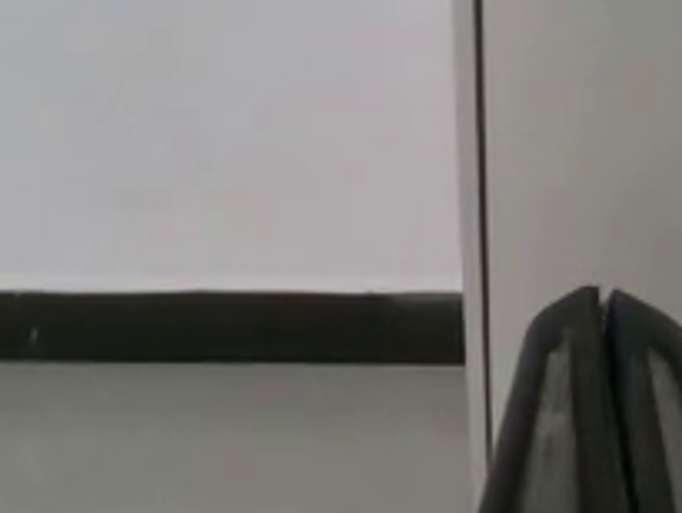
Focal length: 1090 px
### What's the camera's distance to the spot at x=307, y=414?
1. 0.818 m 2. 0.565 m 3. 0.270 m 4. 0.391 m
1

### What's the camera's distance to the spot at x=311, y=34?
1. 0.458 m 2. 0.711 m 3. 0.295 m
2

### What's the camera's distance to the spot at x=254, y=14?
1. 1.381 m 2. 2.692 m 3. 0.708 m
3

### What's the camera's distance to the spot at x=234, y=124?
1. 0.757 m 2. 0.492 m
1

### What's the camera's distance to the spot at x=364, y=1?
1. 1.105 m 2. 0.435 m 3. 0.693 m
3

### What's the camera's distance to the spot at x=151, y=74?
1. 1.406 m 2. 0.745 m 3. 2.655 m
2

